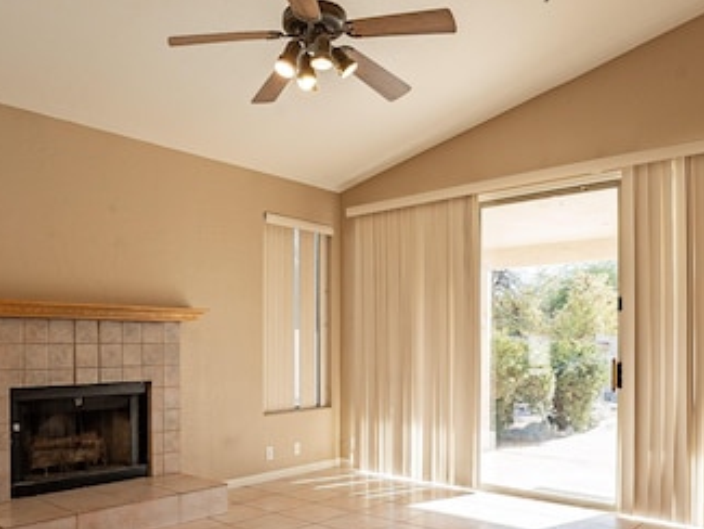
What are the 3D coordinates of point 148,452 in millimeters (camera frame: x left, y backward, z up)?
(1602, -4779, -1477)

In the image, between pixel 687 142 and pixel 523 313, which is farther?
pixel 523 313

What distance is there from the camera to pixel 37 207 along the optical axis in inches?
173

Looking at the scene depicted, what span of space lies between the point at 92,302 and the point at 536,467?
4.42 meters

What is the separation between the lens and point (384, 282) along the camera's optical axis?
242 inches

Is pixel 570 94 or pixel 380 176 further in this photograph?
pixel 380 176

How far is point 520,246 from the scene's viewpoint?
6497 mm

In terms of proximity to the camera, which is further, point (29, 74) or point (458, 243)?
point (458, 243)

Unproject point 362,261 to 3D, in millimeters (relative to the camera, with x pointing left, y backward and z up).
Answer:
(-100, -6354, 8)

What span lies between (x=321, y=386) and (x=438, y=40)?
346 cm

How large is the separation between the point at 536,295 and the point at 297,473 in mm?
2829

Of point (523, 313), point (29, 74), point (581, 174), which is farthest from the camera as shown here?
point (523, 313)

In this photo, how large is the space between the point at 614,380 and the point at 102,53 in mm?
4134

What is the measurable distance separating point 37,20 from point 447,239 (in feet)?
11.5

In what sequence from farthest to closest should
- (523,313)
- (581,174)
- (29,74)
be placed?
(523,313) → (581,174) → (29,74)

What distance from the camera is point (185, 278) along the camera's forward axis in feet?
17.2

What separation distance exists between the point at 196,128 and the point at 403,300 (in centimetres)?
239

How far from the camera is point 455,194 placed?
5657mm

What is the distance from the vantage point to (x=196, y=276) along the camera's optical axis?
5.32 meters

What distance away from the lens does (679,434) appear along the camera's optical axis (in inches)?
170

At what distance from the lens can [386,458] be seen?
5940 mm

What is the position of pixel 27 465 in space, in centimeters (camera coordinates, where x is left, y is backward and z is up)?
(227, -420, -140)

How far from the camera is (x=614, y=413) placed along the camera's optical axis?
488 centimetres
